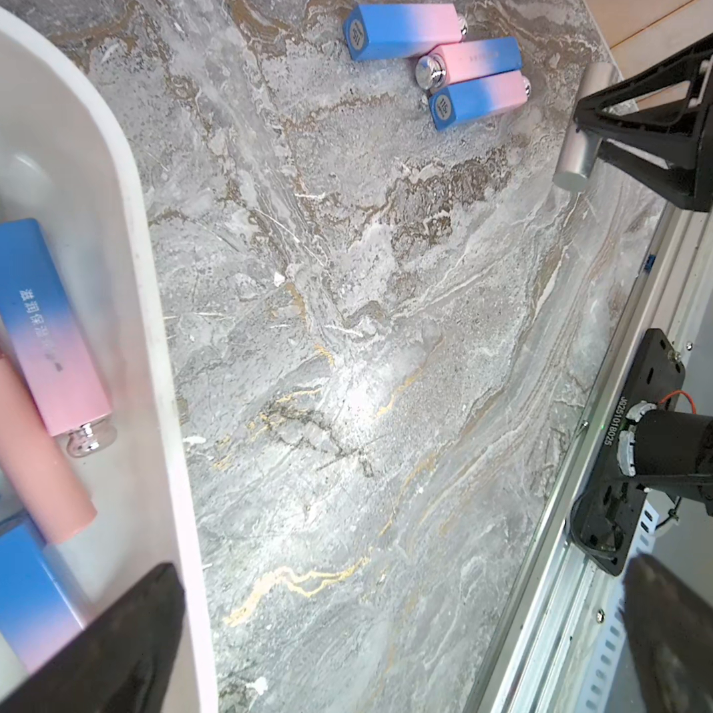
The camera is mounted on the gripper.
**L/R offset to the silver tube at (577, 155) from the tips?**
Right by 11.5 cm

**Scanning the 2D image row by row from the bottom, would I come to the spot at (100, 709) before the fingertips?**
Yes

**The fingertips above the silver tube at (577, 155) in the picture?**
No

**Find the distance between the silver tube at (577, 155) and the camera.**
29.5 cm

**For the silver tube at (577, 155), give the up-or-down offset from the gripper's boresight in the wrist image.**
Up by 4.6 cm

